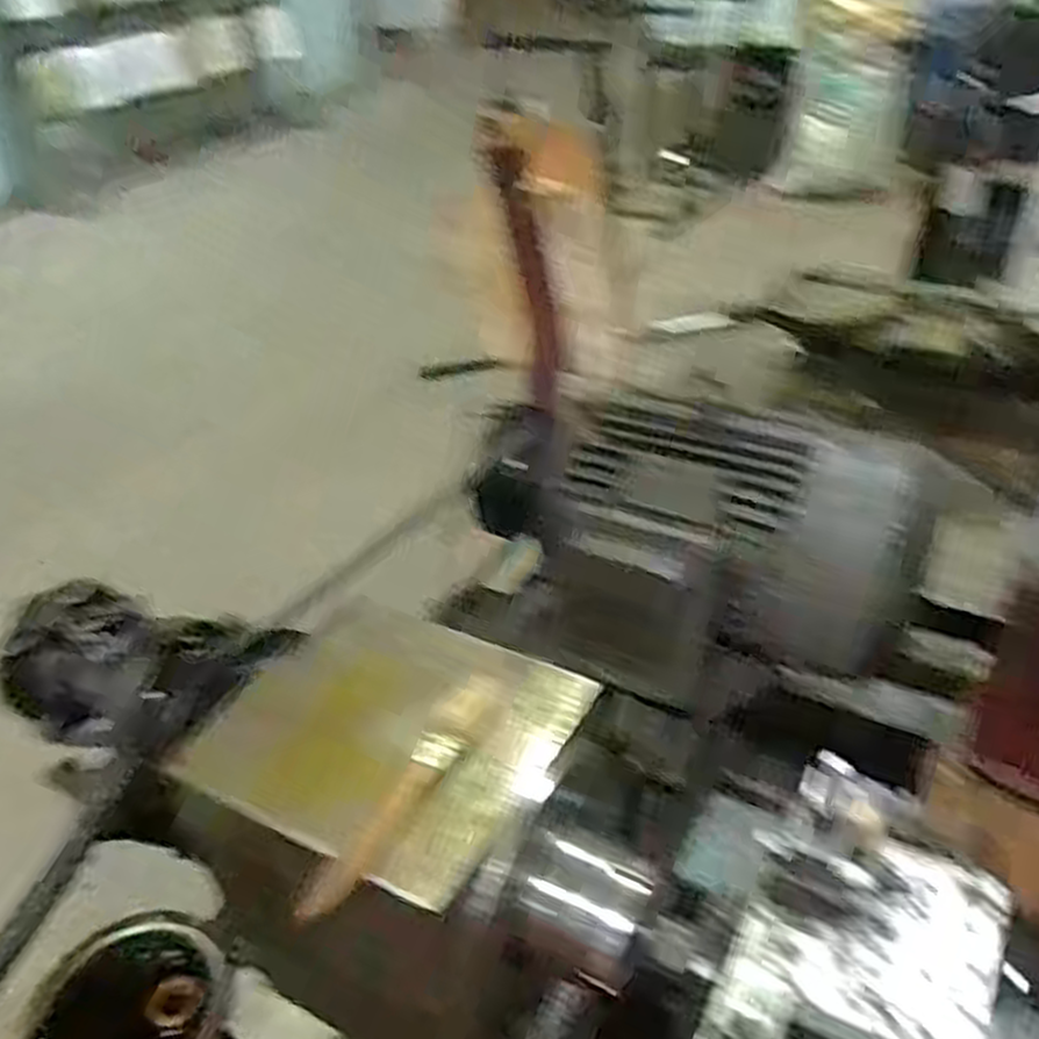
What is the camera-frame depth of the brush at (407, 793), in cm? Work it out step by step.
Edge pixels: (497, 678), (294, 920)
Real size parallel to the image plane ≈ 15.4 cm
Apparent size = √((497 - 294)² + (920 - 678)²) = 316 px
Focal length ≈ 930 px
Depth = focal length · real size / apparent size = 930 · 15.4 / 316 = 45.3 cm
